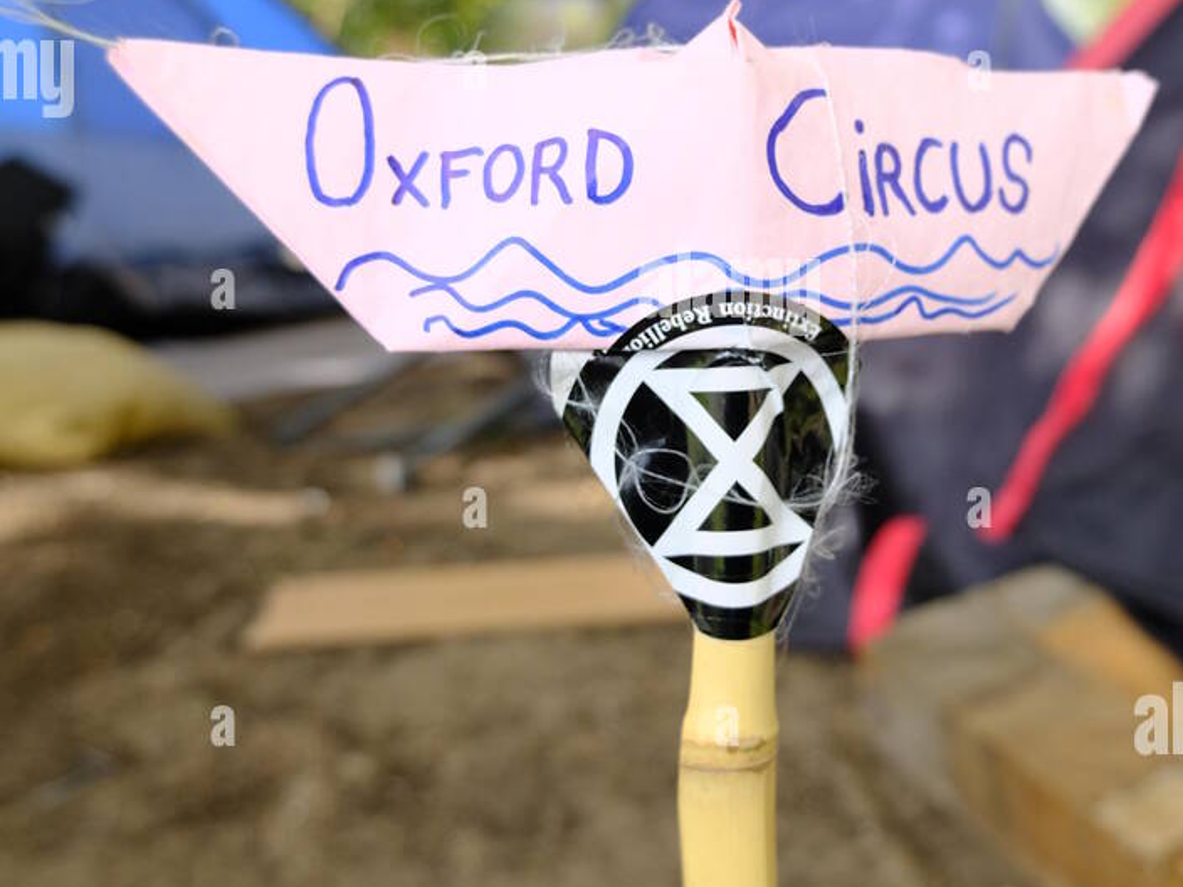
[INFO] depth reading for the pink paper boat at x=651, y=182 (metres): 0.310
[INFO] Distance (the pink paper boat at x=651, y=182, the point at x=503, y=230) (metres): 0.031
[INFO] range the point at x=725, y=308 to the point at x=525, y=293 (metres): 0.040
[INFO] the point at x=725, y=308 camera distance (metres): 0.314
